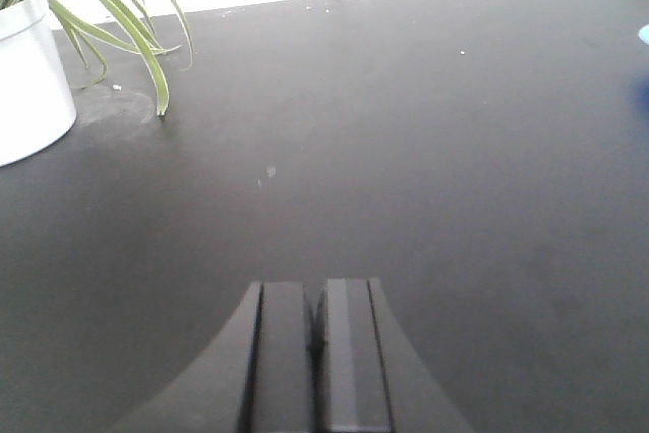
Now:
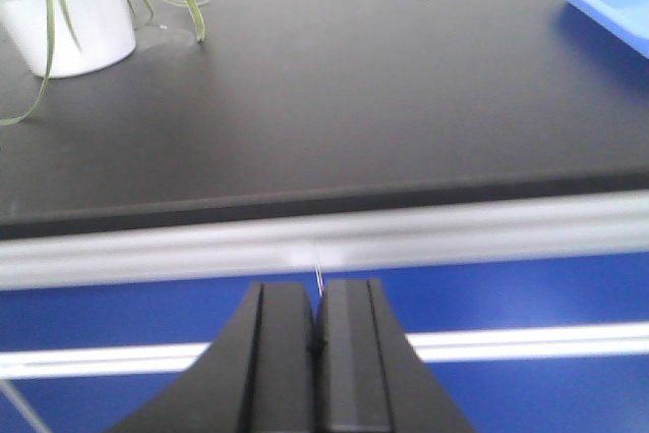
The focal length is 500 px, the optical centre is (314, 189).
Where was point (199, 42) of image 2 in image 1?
[160, 116]
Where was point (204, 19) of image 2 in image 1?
[169, 80]
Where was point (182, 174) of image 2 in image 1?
[97, 419]
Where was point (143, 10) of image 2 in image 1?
[94, 62]
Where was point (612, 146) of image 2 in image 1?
out of view
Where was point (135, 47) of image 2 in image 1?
[75, 122]
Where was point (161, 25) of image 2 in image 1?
[114, 85]
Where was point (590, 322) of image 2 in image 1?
out of view
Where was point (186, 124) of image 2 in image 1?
[120, 288]
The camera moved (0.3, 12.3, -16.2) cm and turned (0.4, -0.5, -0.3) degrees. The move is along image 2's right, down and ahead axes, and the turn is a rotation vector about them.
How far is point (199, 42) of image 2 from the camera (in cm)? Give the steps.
In image 1: (160, 116)
Lens distortion: small
With the camera's turn undone = (160, 116) rotated by (-0.4, 0.5, 0.3) degrees = (165, 119)
Parallax in y = 119 - 42 = 77 px
Pixels from centre = 119 - 189 = -70 px
Depth = (focal length * move down - pixels from centre * move ahead) / parallax = (500 * 12.3 - (-70) * (-16.2)) / 77 = (6150 - 1134) / 77 = 5016 / 77 = 65.1 cm
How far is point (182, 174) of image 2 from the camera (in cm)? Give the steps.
In image 1: (97, 419)
Lens distortion: small
With the camera's turn undone = (97, 419) rotated by (-0.4, 0.5, 0.3) degrees = (100, 421)
Parallax in y = 421 - 174 = 247 px
Pixels from centre = 421 - 189 = 232 px
Depth = (focal length * move down - pixels from centre * move ahead) / parallax = (500 * 12.3 - 232 * (-16.2)) / 247 = (6150 - (-3758.4)) / 247 = 9908.4 / 247 = 40.1 cm
